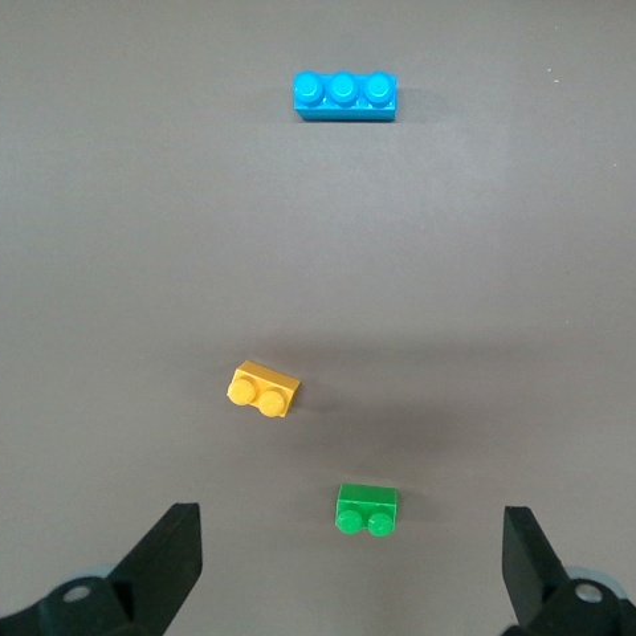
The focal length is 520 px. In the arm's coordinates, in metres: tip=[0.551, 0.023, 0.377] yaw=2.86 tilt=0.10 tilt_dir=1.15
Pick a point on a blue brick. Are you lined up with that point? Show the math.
Blue brick: pixel (343, 94)
Going straight down, the gripper lands at: (382, 315)
Error right in the picture ≈ -0.028 m
Error up in the picture ≈ 0.208 m
Picture right, in the arm's axes = (cos(yaw), sin(yaw)) = (cos(2.86), sin(2.86)) = (-0.961, 0.278)
Picture up, in the arm's axes = (-sin(yaw), cos(yaw)) = (-0.278, -0.961)
Move = error right × picture right + error up × picture up = -0.028 × (-0.961, 0.278) + 0.208 × (-0.278, -0.961) = (-0.031, -0.208) m
Goal = tip + move = (0.551, 0.023) + (-0.031, -0.208) = (0.520, -0.185) m
Distance to move = √((-0.031)² + (-0.208)²) = 0.210 m
Lined up (within 0.02 m)? 0.210 ≥ 0.02, so no
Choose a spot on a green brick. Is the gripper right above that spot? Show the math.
Green brick: pixel (366, 509)
Going straight down, the gripper lands at: (382, 315)
Error right in the picture ≈ -0.021 m
Error up in the picture ≈ -0.198 m
Picture right, in the arm's axes = (cos(yaw), sin(yaw)) = (cos(2.86), sin(2.86)) = (-0.961, 0.278)
Picture up, in the arm's axes = (-sin(yaw), cos(yaw)) = (-0.278, -0.961)
Move = error right × picture right + error up × picture up = -0.021 × (-0.961, 0.278) + (-0.198) × (-0.278, -0.961) = (0.075, 0.184) m
Goal = tip + move = (0.551, 0.023) + (0.075, 0.184) = (0.626, 0.207) m
Distance to move = √(0.075² + 0.184²) = 0.199 m
Lined up (within 0.02 m)? 0.199 ≥ 0.02, so no
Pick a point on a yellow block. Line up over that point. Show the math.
Yellow block: pixel (265, 387)
Going straight down, the gripper lands at: (382, 315)
Error right in the picture ≈ -0.117 m
Error up in the picture ≈ -0.063 m
Picture right, in the arm's axes = (cos(yaw), sin(yaw)) = (cos(2.86), sin(2.86)) = (-0.961, 0.278)
Picture up, in the arm's axes = (-sin(yaw), cos(yaw)) = (-0.278, -0.961)
Move = error right × picture right + error up × picture up = -0.117 × (-0.961, 0.278) + (-0.063) × (-0.278, -0.961) = (0.130, 0.028) m
Goal = tip + move = (0.551, 0.023) + (0.130, 0.028) = (0.681, 0.051) m
Distance to move = √(0.130² + 0.028²) = 0.133 m
Lined up before moving (within 0.02 m)? 0.133 ≥ 0.02, so no
